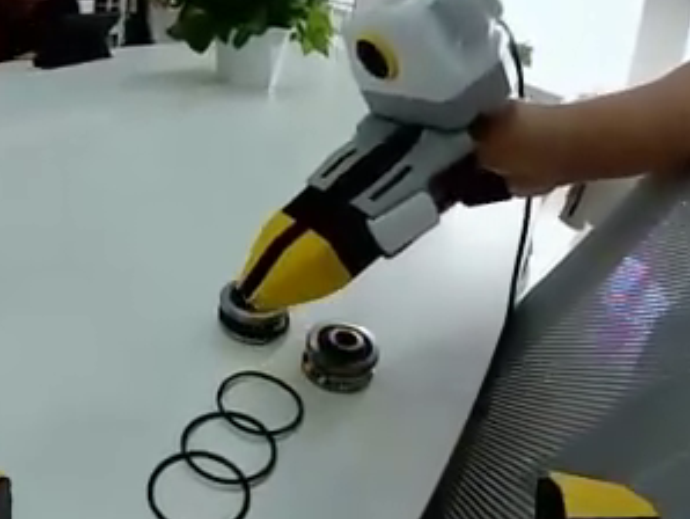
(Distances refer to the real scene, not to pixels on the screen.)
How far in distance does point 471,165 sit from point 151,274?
21.4 centimetres

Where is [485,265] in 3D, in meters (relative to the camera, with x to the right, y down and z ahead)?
(0.127, 0.005, 0.429)

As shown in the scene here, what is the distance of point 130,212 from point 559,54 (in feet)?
18.492

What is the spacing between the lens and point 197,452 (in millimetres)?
199

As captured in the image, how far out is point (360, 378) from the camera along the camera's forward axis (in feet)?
0.843

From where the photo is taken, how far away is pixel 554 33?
4767 mm

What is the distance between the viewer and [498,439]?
0.839 ft

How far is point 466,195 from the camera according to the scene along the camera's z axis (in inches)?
10.67

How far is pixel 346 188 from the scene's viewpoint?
0.836ft

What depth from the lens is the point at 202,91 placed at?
82.0 centimetres

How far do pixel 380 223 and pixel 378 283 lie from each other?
0.146 m

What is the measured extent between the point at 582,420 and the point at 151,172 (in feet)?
1.411

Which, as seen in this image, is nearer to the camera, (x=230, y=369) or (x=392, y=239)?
(x=392, y=239)

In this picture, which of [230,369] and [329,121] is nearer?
[230,369]

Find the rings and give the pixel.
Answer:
(228,446)

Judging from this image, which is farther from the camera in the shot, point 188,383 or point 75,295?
point 75,295

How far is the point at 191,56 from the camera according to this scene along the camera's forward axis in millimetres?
1177

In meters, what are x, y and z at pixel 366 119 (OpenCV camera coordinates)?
(0.014, -0.082, 0.279)
